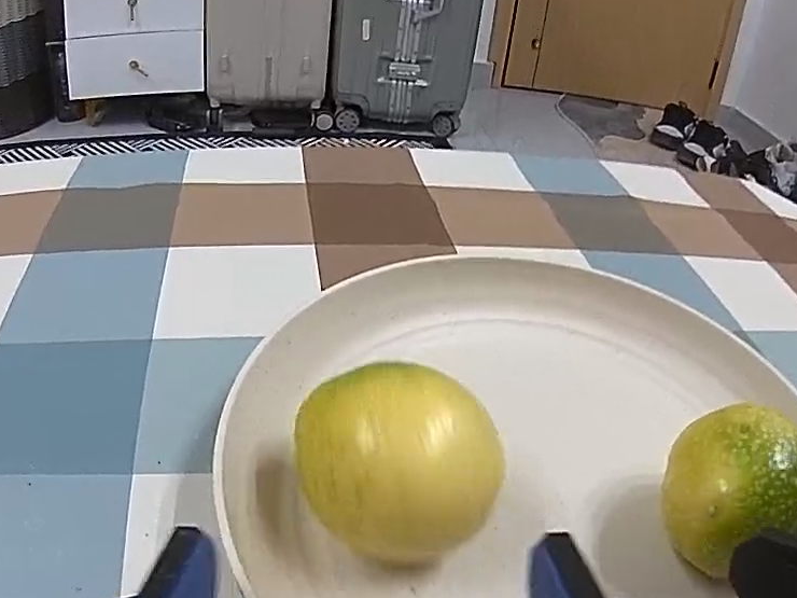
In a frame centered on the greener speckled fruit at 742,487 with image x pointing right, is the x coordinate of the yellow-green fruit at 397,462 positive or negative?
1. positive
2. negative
2
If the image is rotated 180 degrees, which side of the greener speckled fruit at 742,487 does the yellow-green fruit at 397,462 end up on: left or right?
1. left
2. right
2
